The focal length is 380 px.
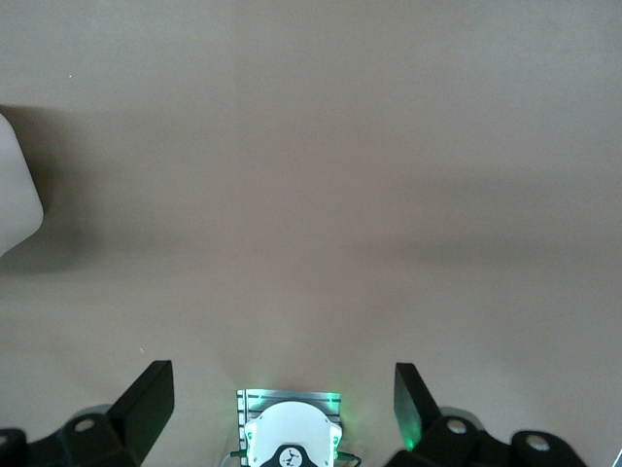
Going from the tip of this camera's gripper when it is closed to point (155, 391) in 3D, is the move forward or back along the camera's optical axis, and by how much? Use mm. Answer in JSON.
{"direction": "back", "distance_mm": 31}

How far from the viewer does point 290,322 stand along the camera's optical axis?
2.103 feet

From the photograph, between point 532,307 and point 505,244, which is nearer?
point 505,244

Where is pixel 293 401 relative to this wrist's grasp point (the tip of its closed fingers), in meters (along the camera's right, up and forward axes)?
(-0.027, -0.251, 0.538)

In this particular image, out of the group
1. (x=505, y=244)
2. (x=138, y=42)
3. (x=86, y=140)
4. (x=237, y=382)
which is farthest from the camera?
(x=237, y=382)

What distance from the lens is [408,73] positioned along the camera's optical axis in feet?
1.61

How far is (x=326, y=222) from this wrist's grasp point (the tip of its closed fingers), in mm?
415

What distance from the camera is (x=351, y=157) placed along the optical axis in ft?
1.75

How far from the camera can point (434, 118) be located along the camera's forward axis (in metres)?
0.51

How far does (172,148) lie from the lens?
0.53 metres

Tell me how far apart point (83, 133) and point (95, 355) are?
1.298 ft

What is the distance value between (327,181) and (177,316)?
13.57 inches

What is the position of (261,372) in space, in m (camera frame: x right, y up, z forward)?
(-0.094, -0.249, 0.683)

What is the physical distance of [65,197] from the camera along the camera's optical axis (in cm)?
56.0

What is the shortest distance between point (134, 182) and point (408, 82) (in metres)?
0.41

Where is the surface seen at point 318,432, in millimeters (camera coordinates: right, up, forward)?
(9, -354, 672)

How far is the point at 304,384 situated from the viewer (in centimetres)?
69.3

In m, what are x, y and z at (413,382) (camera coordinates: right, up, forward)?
(0.034, -0.050, 0.128)

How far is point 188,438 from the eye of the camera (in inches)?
29.56

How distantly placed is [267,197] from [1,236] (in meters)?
0.35

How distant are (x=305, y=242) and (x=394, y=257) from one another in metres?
0.14

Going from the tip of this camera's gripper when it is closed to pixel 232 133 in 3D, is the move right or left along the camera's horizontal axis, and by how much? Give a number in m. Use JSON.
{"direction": "left", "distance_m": 0.101}

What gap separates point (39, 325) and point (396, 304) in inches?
24.28

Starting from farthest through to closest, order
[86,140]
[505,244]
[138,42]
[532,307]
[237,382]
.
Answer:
[237,382], [532,307], [505,244], [86,140], [138,42]

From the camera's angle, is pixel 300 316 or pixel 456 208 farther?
pixel 300 316

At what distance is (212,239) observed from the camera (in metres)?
0.58

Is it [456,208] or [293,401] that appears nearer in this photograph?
[456,208]
